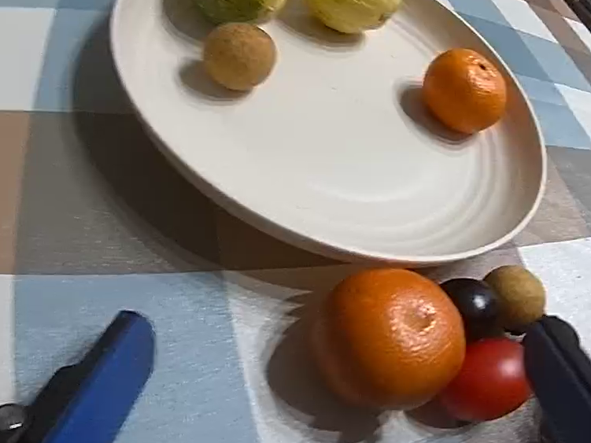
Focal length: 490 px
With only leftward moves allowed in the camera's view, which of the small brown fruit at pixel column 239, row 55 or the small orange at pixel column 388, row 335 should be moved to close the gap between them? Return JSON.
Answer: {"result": "the small orange"}
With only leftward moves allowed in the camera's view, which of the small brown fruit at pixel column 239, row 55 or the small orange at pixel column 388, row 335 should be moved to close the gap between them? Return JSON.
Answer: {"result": "the small orange"}
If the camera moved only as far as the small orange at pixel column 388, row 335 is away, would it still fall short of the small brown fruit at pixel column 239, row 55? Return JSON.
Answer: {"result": "yes"}
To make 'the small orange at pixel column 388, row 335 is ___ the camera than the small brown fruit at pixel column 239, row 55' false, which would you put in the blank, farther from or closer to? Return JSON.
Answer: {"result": "farther from"}
